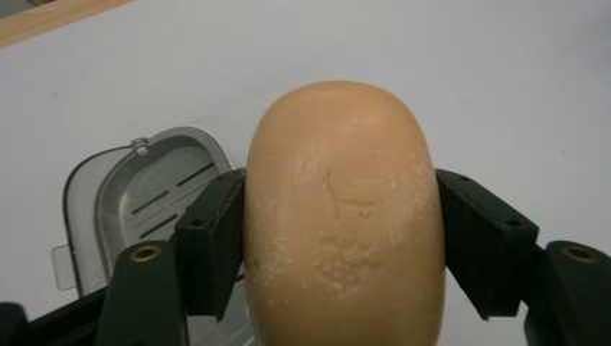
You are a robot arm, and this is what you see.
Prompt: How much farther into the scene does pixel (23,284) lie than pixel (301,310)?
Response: ~12.1 centimeters

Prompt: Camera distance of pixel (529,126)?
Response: ~24.4 centimeters

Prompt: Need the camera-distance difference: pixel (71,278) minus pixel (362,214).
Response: ~6.0 centimeters

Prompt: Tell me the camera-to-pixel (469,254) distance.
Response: ~7.7 centimeters

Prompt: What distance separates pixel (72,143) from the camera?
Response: ~23.4 centimeters

